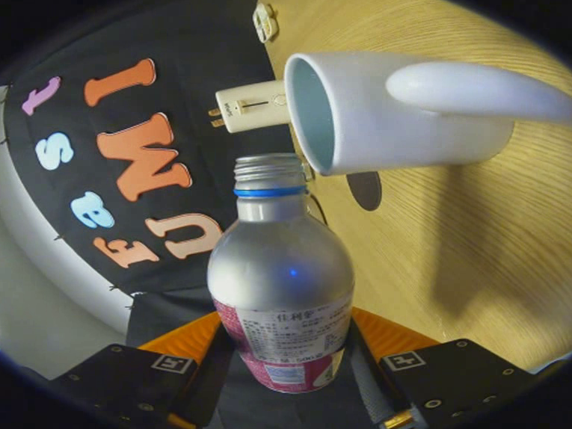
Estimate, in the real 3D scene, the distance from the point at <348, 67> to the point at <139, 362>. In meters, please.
About 0.151 meters.
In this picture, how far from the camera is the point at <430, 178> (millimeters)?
About 185 millimeters.
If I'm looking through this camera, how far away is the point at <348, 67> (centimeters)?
About 7.5 centimeters.
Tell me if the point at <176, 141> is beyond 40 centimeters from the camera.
Yes.
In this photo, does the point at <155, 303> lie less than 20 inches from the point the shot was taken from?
No.
